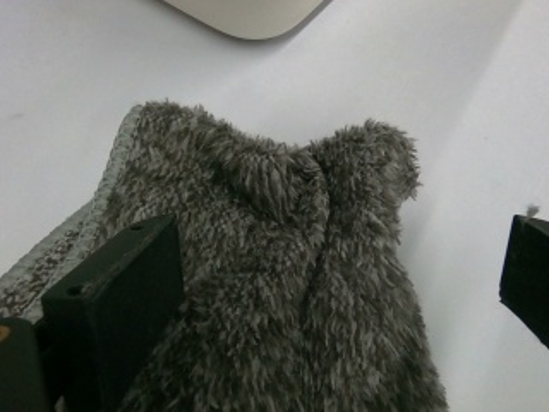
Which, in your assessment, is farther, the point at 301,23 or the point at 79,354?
the point at 301,23

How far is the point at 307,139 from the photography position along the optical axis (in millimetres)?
173

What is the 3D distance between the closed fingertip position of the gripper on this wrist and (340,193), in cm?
1.6

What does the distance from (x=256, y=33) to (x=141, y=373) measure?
176 mm

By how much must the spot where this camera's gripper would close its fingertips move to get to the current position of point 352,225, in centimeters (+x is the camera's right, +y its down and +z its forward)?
(0.4, -0.1, 0.1)

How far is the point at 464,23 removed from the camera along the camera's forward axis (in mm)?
212

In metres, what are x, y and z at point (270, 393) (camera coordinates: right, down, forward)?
(-0.001, 0.046, 0.090)

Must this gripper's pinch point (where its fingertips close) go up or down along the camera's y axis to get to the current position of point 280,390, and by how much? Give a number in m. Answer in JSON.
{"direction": "down", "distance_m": 0.038}

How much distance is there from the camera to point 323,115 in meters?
0.179

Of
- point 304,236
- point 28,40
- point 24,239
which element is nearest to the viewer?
point 304,236

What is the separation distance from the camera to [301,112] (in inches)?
7.06

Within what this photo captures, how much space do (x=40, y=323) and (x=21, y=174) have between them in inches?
4.74

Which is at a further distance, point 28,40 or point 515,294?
point 28,40

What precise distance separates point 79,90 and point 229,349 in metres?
0.148

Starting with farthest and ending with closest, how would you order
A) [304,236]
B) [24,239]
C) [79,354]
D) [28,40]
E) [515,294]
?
[28,40]
[24,239]
[304,236]
[515,294]
[79,354]

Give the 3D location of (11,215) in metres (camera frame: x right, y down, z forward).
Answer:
(-0.102, 0.004, 0.155)

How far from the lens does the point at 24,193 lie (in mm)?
159

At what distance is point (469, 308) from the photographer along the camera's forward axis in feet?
0.466

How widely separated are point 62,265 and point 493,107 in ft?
0.660

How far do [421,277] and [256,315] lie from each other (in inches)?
3.20

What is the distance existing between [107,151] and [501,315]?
0.585 ft

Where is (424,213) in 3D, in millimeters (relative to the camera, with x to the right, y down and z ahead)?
(66, 3, 159)

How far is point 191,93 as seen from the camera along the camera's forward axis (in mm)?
182

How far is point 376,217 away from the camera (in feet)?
0.357

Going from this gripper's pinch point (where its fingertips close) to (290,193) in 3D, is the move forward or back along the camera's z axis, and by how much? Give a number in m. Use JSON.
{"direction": "forward", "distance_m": 0.020}

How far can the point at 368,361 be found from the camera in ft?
0.308
